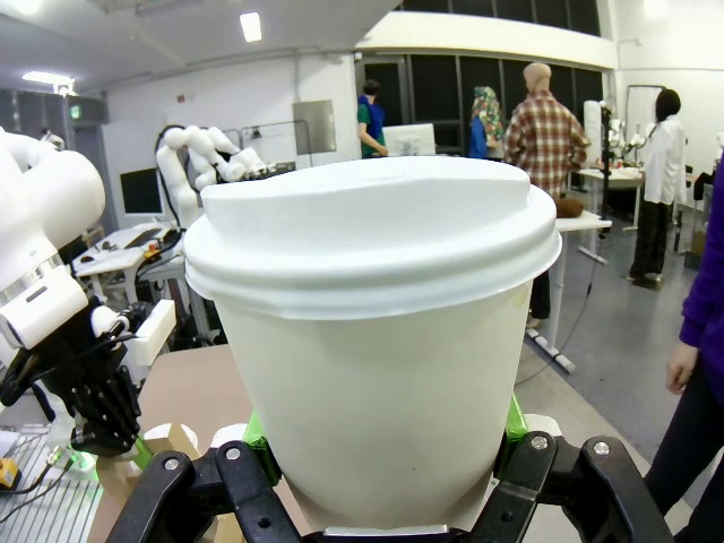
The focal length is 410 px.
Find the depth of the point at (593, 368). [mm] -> 2191mm
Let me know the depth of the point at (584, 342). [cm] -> 245.4cm
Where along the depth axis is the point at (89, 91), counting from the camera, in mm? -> 4784mm
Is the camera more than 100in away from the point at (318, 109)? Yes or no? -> yes
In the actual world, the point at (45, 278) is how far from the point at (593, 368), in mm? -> 2600mm
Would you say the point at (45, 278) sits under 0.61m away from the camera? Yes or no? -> yes
